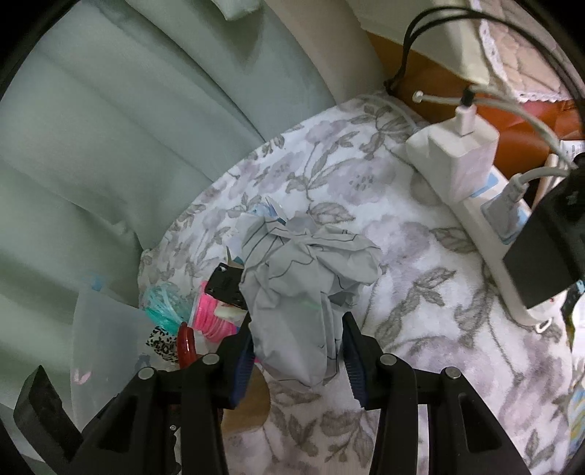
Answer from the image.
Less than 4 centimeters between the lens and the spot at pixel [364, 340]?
no
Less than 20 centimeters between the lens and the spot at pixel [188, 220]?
no
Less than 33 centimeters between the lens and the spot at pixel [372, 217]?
yes
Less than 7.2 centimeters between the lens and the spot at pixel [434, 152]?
no
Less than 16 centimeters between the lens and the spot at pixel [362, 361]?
yes
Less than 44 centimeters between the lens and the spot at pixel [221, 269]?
yes
